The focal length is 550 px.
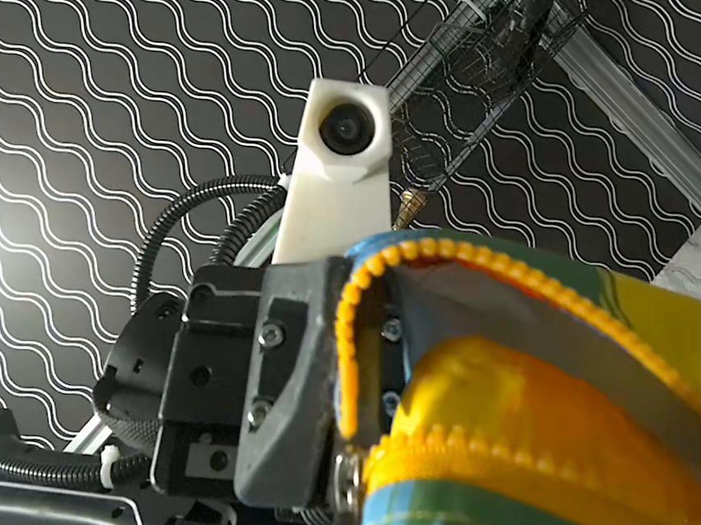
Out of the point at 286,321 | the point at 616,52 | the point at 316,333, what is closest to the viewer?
the point at 316,333

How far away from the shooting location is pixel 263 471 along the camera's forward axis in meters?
0.147

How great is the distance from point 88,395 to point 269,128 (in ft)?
1.274

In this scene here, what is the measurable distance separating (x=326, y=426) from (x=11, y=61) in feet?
2.402

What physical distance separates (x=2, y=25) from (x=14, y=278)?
290mm

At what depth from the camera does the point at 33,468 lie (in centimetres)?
32.8

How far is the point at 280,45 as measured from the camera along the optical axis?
693 mm

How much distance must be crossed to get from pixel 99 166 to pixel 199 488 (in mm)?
605

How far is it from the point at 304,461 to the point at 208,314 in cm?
6.2

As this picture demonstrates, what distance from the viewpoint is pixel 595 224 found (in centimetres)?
73.5

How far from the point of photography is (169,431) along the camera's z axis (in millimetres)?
182

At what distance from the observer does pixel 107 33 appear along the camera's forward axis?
68.1 cm

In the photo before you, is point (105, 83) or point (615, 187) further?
point (615, 187)

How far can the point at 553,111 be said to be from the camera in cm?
72.0

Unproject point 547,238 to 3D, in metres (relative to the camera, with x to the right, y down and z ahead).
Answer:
(0.266, -0.032, 0.735)

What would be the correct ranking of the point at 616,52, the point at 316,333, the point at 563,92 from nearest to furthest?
the point at 316,333
the point at 616,52
the point at 563,92

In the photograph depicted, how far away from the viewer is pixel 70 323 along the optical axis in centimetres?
71.1

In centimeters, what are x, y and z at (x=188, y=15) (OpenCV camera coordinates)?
(-20.2, -29.2, 68.4)

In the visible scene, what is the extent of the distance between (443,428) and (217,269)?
0.391 ft

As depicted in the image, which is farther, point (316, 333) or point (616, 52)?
point (616, 52)

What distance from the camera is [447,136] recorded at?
71.6 centimetres

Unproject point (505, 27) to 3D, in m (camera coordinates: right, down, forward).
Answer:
(0.170, -0.243, 0.585)

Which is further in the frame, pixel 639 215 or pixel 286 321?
pixel 639 215
